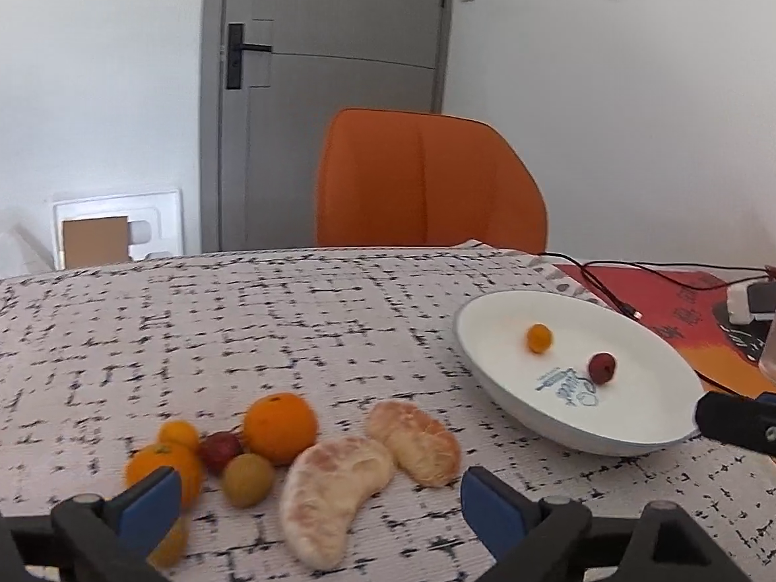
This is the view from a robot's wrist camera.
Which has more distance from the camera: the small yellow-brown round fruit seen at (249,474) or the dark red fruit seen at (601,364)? The dark red fruit.
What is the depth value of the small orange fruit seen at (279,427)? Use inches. 10.2 in.
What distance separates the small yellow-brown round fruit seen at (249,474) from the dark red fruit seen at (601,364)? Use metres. 0.279 m.
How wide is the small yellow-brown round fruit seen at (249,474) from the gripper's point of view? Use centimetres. 2.8 cm.
